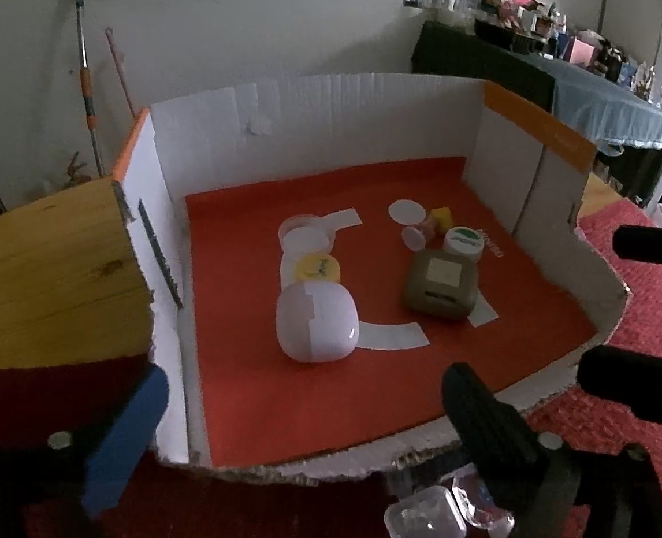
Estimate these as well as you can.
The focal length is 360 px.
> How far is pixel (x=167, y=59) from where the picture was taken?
Approx. 95.0 cm
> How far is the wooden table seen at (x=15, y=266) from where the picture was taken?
Approx. 24.4 cm
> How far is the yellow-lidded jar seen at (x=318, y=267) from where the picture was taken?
Approx. 23.4 cm
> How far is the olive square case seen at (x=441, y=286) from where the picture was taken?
Approx. 21.7 cm
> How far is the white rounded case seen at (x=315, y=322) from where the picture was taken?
Approx. 18.6 cm
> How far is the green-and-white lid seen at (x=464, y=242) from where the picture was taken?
Approx. 25.5 cm
